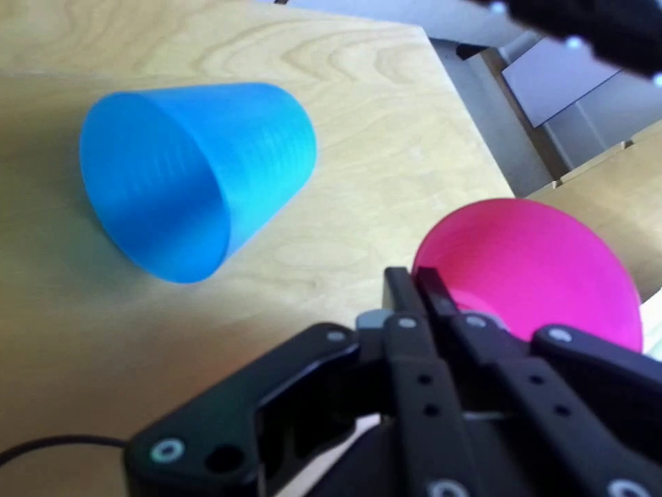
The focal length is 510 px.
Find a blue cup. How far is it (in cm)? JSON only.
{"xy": [166, 202], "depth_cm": 21.5}
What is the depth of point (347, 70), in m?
0.37
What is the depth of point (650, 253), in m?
1.51
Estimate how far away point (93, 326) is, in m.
0.20
